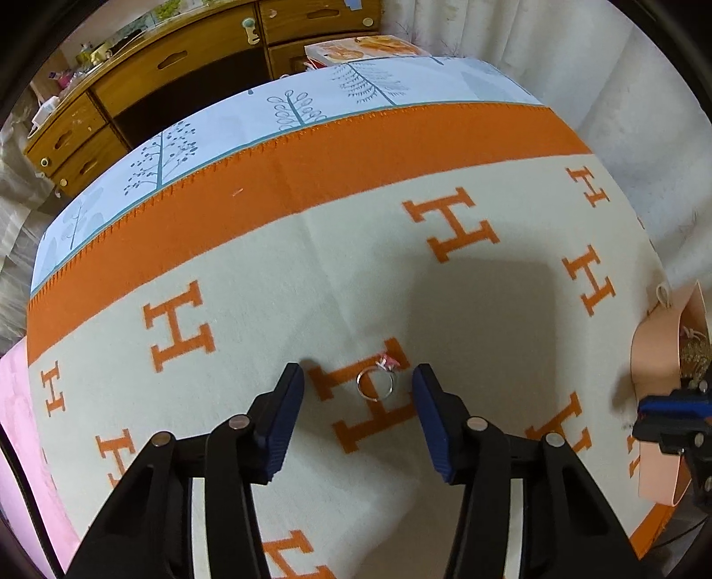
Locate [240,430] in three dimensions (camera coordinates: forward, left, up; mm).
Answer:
(72, 35, -39)

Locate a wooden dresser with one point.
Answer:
(156,80)

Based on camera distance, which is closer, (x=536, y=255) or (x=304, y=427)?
(x=304, y=427)

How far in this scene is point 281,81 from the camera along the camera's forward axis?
0.21 m

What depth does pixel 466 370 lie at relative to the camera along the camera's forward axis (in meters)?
0.13

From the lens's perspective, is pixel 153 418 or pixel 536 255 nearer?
pixel 153 418

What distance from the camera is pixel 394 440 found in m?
0.12

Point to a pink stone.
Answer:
(377, 382)

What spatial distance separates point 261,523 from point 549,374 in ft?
0.58

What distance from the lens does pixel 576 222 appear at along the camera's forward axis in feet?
0.51

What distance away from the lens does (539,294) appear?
137mm

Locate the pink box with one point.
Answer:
(668,352)

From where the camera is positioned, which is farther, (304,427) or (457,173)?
(457,173)

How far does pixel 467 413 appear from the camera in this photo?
0.08m

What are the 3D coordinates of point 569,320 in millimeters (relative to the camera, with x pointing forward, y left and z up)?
(132, -135, -12)

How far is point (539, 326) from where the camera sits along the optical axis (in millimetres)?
131

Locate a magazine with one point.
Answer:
[370,49]

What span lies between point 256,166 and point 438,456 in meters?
0.20

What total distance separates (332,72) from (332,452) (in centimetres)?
32.4

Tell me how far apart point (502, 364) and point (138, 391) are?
20.8 cm

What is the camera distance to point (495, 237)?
148mm
